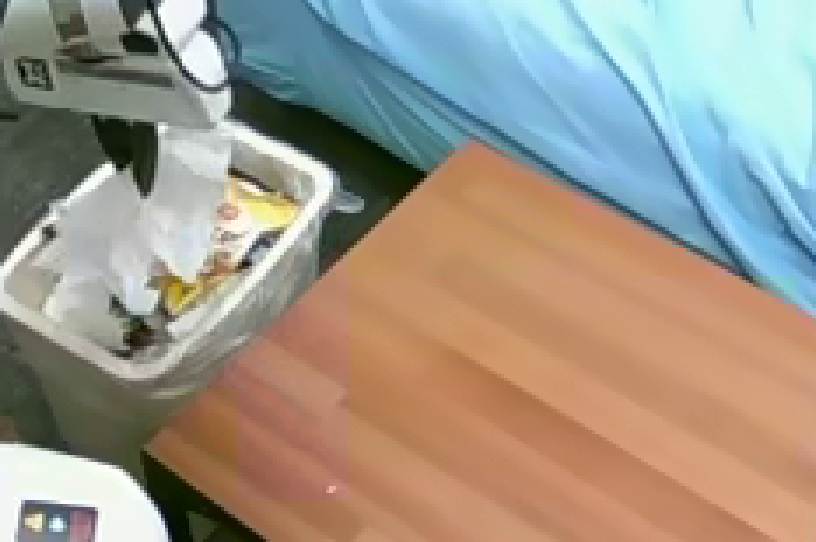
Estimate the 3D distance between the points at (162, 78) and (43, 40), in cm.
15.7
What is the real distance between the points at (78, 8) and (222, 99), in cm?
19.5
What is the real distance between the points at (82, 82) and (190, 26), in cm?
12.2
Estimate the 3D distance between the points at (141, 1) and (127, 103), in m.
0.18
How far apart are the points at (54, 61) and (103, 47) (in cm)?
8.5
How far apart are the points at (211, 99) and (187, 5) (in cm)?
7.8
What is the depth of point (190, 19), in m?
1.07
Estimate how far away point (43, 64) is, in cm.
114.3
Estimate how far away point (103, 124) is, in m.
1.17
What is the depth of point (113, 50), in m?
1.07
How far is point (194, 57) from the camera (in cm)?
107.9
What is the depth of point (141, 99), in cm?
112.1
